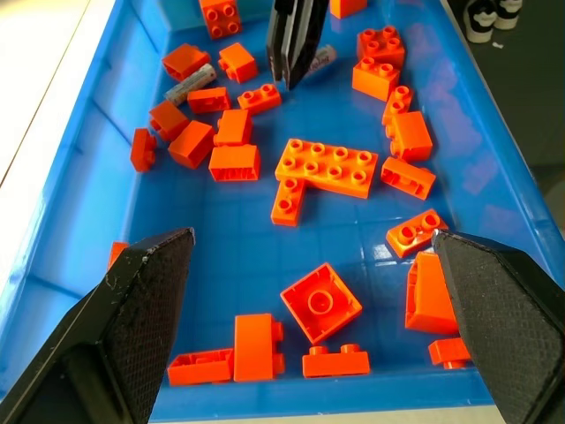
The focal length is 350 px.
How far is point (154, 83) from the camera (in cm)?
28.0
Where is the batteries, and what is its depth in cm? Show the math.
Position in the image: (188, 87)
Edge pixels: (169, 101), (213, 69)
Apparent span = √((213 − 169)² + (101 − 69)²) = 54 px
Actual span ≈ 4.3 cm
Depth = focal length × actual span / apparent span = 350 × 4.3 / 54 = 27.9 cm
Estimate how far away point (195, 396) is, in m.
0.118
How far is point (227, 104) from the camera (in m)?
0.256
